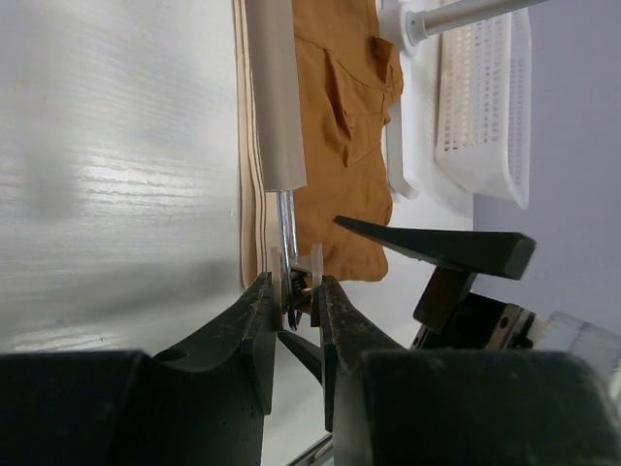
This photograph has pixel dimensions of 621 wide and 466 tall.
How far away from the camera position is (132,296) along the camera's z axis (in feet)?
0.61

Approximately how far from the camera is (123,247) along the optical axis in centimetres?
18.2

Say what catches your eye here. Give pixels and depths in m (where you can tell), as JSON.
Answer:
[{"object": "hanger bar", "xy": [272, 97]}, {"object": "underwear", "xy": [340, 107], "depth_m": 0.332}]

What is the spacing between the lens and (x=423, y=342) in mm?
247

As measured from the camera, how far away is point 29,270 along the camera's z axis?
15.0 cm

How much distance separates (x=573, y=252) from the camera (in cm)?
71.5

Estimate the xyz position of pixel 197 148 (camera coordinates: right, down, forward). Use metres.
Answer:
(-0.066, -0.052, 0.217)

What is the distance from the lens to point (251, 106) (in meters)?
0.25

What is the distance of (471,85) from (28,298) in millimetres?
567

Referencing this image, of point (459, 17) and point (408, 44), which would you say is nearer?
point (459, 17)

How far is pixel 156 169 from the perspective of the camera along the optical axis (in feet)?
0.64

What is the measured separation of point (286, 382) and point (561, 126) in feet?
2.75

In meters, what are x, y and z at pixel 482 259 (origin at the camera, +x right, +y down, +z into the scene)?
(0.084, 0.011, 0.188)

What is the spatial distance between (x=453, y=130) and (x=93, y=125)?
1.627ft

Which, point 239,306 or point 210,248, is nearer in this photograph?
point 239,306

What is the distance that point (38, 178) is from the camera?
15.2 centimetres

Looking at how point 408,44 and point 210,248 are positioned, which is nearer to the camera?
point 210,248

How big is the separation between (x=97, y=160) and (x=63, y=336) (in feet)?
0.26
